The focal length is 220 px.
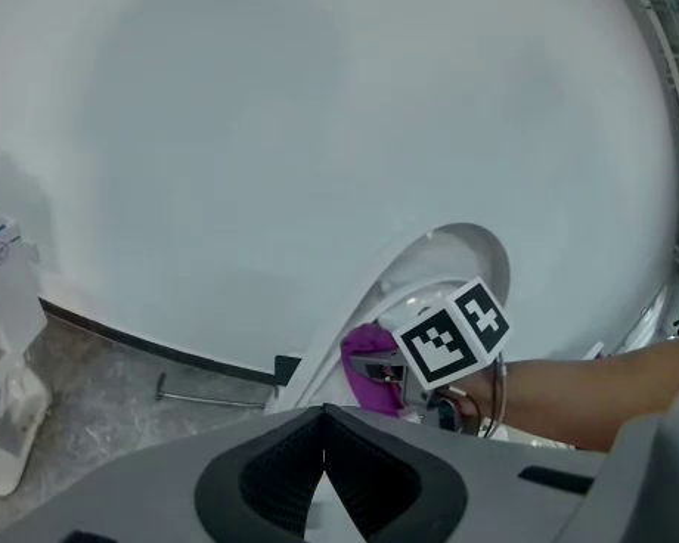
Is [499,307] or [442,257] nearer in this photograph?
[499,307]

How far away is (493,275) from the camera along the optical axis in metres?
0.426

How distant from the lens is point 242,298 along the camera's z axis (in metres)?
0.719

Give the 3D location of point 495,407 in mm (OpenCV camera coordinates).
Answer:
(158, 131, 177)

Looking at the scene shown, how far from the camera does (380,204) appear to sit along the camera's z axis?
0.631 m

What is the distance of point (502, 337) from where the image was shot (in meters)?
0.173

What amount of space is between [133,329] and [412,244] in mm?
1095

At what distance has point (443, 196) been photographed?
0.640 m

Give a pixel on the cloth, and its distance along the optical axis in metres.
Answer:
(374, 390), 0.274 metres

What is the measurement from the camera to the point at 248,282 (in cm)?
69.2

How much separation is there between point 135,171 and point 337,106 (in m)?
0.575

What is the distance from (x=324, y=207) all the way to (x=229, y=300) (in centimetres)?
44.6

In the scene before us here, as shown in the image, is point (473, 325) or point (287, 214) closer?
point (473, 325)

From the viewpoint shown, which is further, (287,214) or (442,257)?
(287,214)

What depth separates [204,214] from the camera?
56.7cm

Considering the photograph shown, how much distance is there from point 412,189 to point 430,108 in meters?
0.225

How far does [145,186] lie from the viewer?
0.495 metres

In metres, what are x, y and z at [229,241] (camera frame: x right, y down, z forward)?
(-0.323, -0.095, 0.618)
